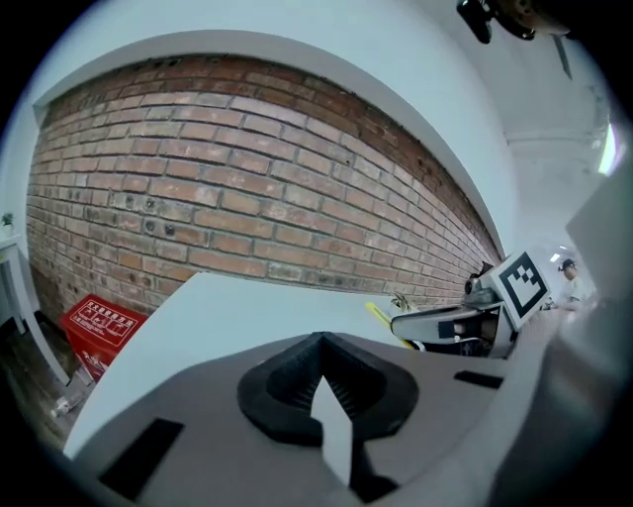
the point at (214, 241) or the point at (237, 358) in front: The point at (237, 358)
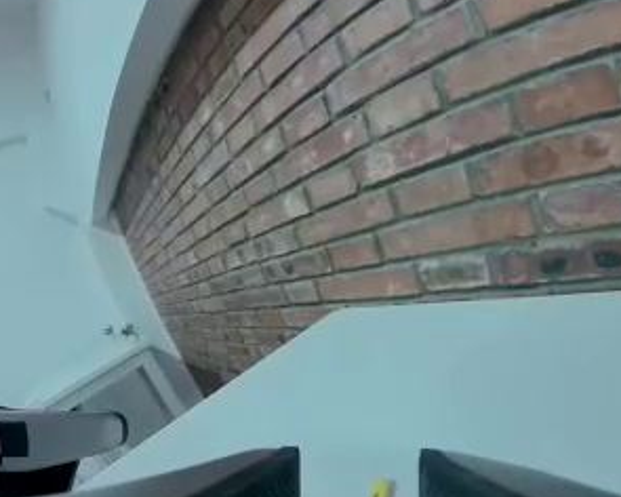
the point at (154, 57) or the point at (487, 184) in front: The point at (487, 184)
